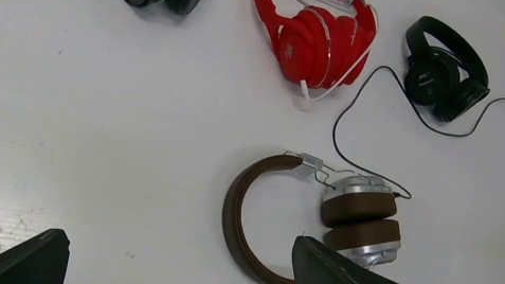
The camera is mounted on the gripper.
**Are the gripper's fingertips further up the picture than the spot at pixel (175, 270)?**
yes

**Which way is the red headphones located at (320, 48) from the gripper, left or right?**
right

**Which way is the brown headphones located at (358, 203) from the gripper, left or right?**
right

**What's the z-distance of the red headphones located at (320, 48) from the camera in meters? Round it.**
~0.46 metres

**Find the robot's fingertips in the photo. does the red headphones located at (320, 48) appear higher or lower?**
higher

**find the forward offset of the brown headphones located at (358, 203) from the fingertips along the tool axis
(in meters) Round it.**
~0.20 metres

